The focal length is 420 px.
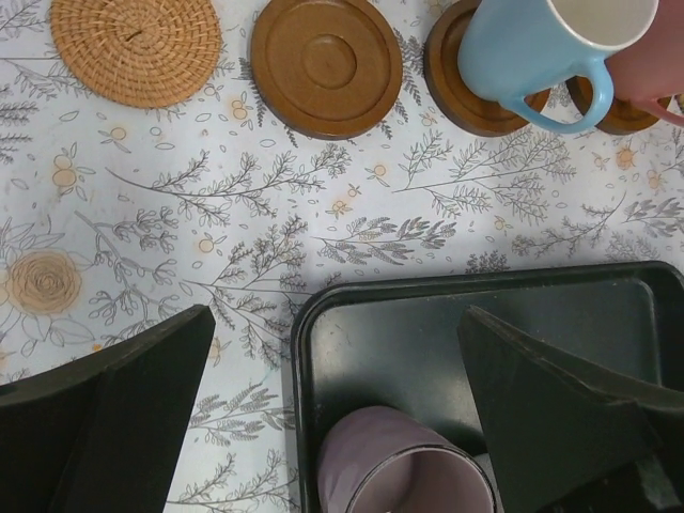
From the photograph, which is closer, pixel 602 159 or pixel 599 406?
pixel 599 406

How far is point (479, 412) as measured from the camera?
129mm

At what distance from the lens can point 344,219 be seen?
299mm

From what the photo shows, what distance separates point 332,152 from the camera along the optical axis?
29.8 centimetres

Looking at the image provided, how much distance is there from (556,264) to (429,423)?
6.60 inches

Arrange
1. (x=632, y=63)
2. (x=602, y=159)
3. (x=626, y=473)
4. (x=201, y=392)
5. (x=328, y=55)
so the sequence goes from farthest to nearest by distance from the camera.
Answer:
(x=602, y=159) → (x=632, y=63) → (x=328, y=55) → (x=201, y=392) → (x=626, y=473)

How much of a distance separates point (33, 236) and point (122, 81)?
110 millimetres

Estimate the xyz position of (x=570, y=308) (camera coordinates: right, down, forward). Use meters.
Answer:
(0.189, 0.039, 0.344)

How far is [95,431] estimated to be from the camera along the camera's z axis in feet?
0.261

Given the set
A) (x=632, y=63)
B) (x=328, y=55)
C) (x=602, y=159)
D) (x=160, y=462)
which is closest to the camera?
(x=160, y=462)

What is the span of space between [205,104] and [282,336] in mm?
165

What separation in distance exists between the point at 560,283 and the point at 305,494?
253mm

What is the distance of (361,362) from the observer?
29.6 centimetres

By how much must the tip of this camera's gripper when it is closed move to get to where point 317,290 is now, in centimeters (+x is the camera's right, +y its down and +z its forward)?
(-1.5, 0.1, 14.2)

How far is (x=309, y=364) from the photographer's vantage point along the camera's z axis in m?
0.286

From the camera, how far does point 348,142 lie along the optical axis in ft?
0.989

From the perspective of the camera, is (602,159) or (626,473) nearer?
(626,473)

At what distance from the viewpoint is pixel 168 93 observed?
0.266 metres

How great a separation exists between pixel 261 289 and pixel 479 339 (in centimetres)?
18.2

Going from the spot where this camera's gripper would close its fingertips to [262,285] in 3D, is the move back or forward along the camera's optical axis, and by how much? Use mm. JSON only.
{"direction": "forward", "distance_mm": 133}

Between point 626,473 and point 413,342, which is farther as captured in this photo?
point 413,342

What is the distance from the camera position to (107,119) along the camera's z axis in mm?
261

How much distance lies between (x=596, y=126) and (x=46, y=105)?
416mm

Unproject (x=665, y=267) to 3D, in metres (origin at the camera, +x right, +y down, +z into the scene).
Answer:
(0.269, 0.005, 0.344)

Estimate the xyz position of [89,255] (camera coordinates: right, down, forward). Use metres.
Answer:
(-0.158, -0.004, 0.255)

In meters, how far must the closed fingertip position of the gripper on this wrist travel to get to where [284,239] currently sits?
0.147

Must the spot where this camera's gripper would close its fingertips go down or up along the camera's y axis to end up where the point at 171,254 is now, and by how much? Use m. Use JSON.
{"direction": "up", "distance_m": 0.023}
